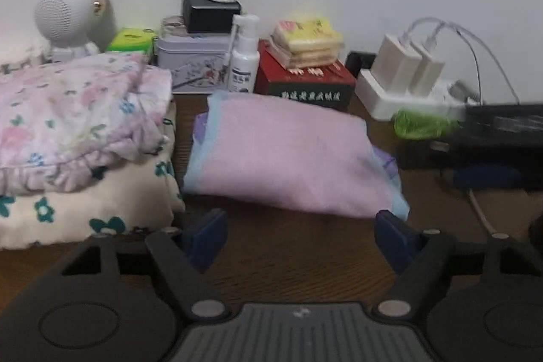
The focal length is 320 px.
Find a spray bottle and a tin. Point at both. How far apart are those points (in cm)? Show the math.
Spray bottle: at (243, 54), depth ~ 27.9 cm
Tin: at (192, 60), depth ~ 27.4 cm
Offset across the image ~ 4.7 cm
Depth offset = 27.9 - 27.4 = 0.5 cm
Total distance = sqrt(offset across the image**2 + depth offset**2) = sqrt(4.7**2 + 0.5**2) = 4.7 cm
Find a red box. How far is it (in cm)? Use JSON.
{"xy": [302, 83], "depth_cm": 30.6}
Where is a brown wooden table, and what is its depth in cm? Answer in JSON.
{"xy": [302, 262], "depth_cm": 19.9}
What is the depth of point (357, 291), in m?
0.192
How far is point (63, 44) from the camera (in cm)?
22.1
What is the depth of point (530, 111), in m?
0.125
